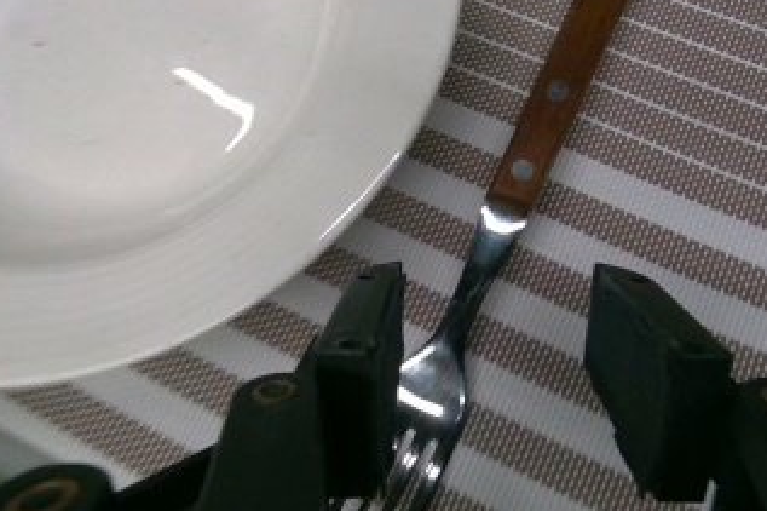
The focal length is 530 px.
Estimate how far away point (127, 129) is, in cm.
16.6
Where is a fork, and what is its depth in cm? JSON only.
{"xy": [431, 371], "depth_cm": 14.8}
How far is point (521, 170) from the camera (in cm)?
15.5
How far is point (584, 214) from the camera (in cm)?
15.8
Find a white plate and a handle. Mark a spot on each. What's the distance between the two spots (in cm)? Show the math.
White plate: pixel (180, 112), depth ≈ 16.6 cm
Handle: pixel (564, 76), depth ≈ 16.0 cm
Offset across the image ≈ 12.1 cm
Depth offset = 16.6 - 16.0 = 0.6 cm
Distance = √(offset across the image² + depth offset²) = √(12.1² + 0.6²) = 12.1 cm
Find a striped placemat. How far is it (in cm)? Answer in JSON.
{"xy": [734, 173], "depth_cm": 15.9}
